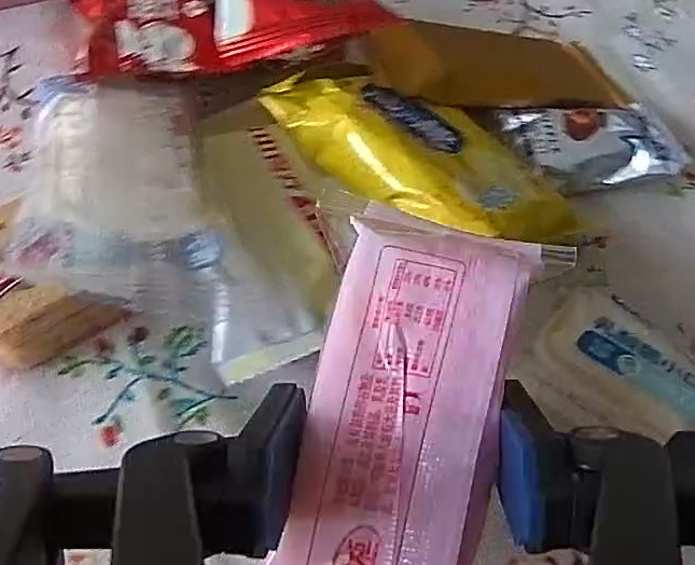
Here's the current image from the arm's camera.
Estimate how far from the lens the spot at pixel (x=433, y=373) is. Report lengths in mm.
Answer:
140 millimeters
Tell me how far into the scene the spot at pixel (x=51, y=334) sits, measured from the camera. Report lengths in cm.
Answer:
18.1 centimeters
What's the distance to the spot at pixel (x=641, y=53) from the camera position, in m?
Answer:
0.294 meters
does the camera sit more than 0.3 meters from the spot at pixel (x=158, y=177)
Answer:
nope
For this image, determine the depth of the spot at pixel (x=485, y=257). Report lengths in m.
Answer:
0.147 meters
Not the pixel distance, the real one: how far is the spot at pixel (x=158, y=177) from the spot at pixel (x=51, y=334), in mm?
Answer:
49 millimeters
